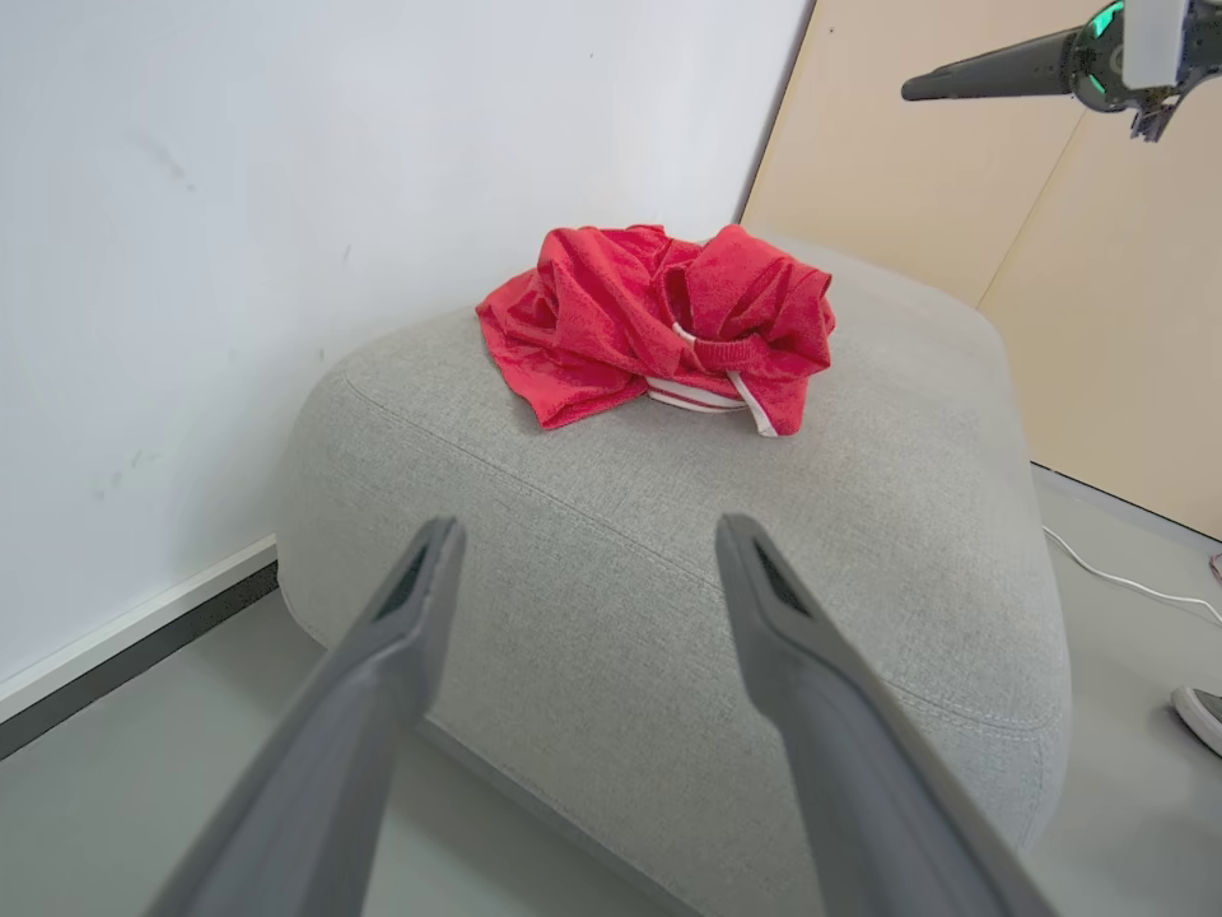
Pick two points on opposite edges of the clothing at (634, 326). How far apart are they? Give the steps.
Real size: about 26.1 cm
Opposite edges: (480, 321), (831, 333)
Apparent size = sqrt((831 - 480)^2 + (333 - 321)^2) = 351 px
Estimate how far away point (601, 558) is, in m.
0.365
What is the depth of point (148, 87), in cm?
36.8
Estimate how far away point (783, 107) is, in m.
1.353
